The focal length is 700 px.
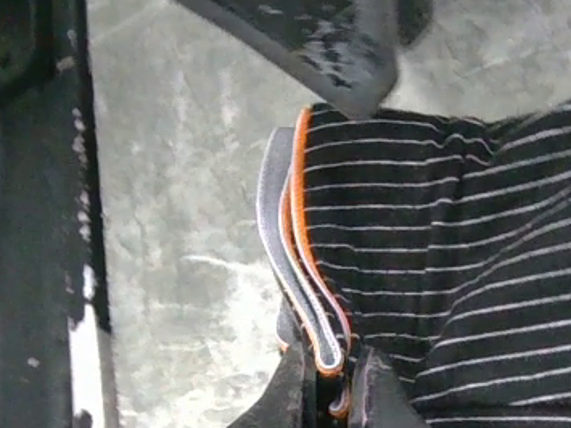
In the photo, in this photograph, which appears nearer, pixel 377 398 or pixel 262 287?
pixel 377 398

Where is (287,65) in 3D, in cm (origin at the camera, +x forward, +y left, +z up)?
(13.0, -0.1, 2.7)

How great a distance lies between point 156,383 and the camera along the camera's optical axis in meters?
0.201

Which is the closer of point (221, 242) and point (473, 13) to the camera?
point (473, 13)

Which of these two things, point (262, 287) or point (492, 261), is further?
point (262, 287)

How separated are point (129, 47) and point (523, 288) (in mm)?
180

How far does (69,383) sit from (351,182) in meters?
0.115

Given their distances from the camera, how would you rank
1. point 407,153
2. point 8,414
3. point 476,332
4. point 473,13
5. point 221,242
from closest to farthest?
point 476,332 → point 407,153 → point 473,13 → point 221,242 → point 8,414

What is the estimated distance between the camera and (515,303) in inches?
5.42

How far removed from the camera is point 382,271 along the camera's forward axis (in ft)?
0.511

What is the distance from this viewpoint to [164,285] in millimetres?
214

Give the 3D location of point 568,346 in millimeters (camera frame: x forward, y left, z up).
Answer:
(129, -55, -26)

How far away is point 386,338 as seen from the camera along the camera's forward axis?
0.151 m

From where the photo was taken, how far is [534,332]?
0.134 m

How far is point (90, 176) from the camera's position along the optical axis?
9.86 inches

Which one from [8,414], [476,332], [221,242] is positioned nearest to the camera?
[476,332]

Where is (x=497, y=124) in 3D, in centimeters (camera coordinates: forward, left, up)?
(16.2, -5.0, 2.1)

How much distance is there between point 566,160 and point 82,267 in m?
0.157

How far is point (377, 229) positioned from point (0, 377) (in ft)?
0.482

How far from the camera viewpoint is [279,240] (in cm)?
15.6

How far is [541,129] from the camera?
151 mm

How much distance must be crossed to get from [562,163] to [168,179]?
0.417ft

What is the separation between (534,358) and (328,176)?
0.063 meters
